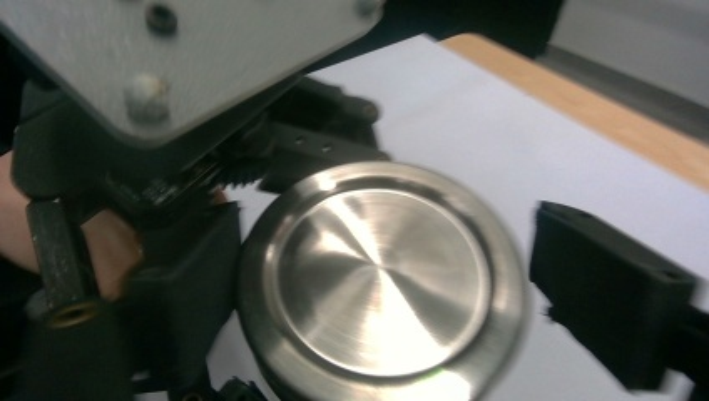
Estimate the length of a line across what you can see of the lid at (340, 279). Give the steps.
True size ≈ 6.8 cm
Edge pixels: (239, 279), (525, 279)
Size in the image = 525 − 239 = 286 px
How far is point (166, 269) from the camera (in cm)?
6.7
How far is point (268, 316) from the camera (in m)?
0.078
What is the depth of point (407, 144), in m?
0.381
